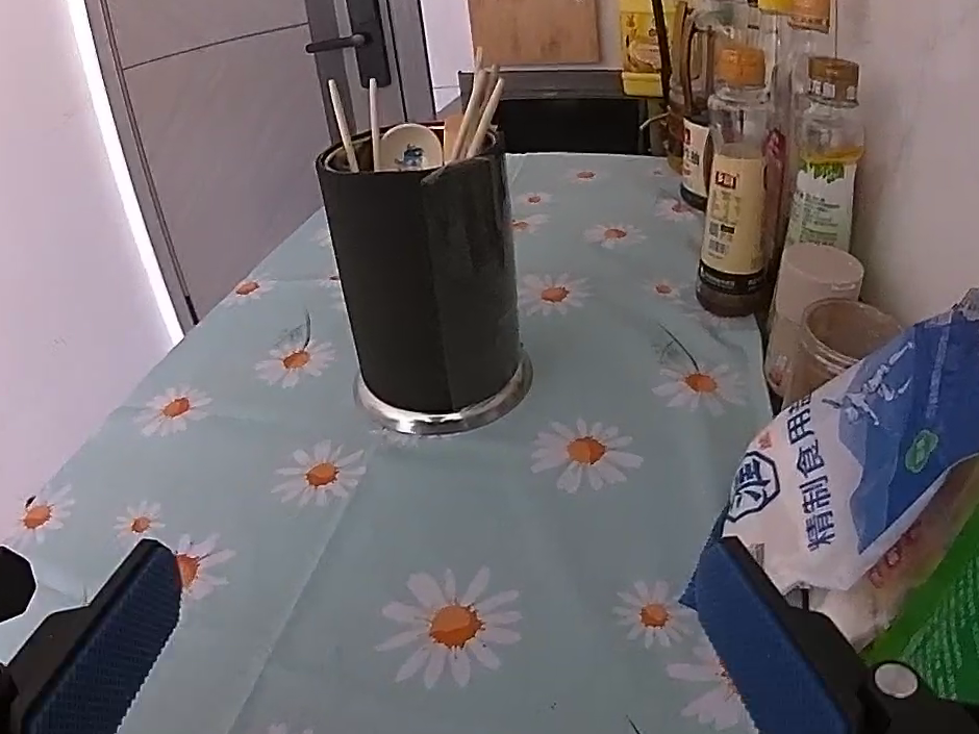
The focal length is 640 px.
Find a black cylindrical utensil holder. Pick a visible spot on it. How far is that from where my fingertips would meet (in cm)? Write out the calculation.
Where the fingertips would meet: at (439, 545), depth ~ 12.9 cm
Black cylindrical utensil holder: at (421, 241), depth ~ 32.6 cm
Forward = object depth - fingertip depth = 32.6 - 12.9 = 19.7 cm
Right of the fingertips ~ -0.8 cm
Down from the fingertips ~ -10.3 cm
Total distance = sqrt(forward**2 + right**2 + down**2) = sqrt(19.7**2 + (-0.8)**2 + (-10.3)**2) = 22.2 cm
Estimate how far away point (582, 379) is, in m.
0.415
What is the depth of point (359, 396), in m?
0.427
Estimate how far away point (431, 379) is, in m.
0.377
